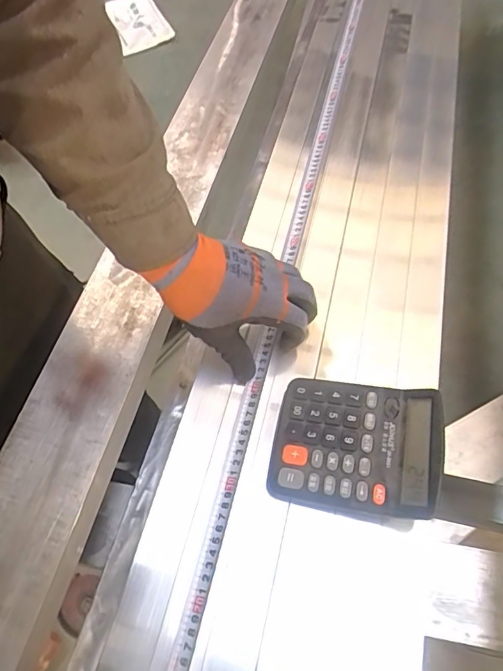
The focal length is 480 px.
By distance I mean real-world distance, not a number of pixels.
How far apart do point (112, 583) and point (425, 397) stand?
384 millimetres

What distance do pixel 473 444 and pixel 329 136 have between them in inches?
29.17

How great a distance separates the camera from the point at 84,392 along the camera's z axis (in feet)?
1.600

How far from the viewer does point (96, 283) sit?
557 mm

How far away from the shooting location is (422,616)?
0.526m

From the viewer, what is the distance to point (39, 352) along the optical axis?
57.8 cm

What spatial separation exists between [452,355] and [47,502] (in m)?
1.159

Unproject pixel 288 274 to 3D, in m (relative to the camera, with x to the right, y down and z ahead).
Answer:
(0.036, -0.059, 0.465)

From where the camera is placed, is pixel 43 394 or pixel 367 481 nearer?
pixel 367 481

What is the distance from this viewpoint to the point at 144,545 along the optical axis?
81.6 centimetres

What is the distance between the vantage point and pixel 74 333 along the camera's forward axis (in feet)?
1.708

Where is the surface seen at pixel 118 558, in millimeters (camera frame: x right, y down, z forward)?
(-148, 248, 531)

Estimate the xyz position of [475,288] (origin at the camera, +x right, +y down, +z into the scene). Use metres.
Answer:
(0.629, -0.132, 1.345)

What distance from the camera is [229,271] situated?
1.407 ft

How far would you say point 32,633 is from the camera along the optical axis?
1.267 feet

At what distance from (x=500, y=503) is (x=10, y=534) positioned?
662mm

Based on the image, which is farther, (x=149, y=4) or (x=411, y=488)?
(x=149, y=4)

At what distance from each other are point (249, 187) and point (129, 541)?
581mm

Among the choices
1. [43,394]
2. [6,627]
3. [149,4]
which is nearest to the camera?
[6,627]

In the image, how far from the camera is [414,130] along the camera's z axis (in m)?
0.679

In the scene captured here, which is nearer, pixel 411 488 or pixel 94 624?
pixel 411 488

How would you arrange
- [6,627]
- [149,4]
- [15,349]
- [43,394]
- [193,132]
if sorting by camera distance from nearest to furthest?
[6,627] < [43,394] < [15,349] < [193,132] < [149,4]

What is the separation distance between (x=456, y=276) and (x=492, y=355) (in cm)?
24.3
